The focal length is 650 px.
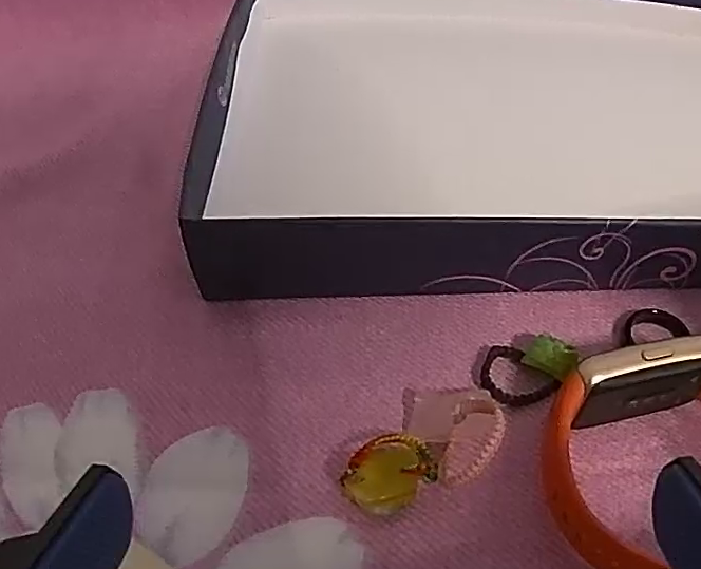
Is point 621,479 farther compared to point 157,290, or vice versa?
point 157,290

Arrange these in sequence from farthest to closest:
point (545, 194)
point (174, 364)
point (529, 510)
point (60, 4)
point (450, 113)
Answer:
point (60, 4)
point (450, 113)
point (545, 194)
point (174, 364)
point (529, 510)

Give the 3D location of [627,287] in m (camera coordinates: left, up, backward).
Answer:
(-0.087, -0.001, -0.191)

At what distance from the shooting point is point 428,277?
187 mm

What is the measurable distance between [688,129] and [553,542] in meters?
0.198

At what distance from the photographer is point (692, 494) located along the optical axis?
90 mm

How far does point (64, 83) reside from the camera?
0.299 metres

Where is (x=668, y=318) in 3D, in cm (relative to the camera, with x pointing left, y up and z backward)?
(-9.7, -1.0, -18.2)

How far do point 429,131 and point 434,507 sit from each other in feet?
0.502

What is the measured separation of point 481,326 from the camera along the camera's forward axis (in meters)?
0.186

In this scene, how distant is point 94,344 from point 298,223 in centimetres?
7.3

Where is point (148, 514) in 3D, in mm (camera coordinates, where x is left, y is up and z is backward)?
(50, -56, -147)

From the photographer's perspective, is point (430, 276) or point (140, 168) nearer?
point (430, 276)

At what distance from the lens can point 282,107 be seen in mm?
263

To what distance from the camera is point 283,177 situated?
23.1cm

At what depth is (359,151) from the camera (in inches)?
9.52

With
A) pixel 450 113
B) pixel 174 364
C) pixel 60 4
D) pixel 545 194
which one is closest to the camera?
pixel 174 364

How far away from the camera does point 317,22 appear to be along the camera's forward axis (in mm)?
303

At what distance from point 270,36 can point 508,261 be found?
0.184 m

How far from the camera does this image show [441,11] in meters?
0.305

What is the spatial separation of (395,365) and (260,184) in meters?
0.089

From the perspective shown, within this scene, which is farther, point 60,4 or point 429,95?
point 60,4
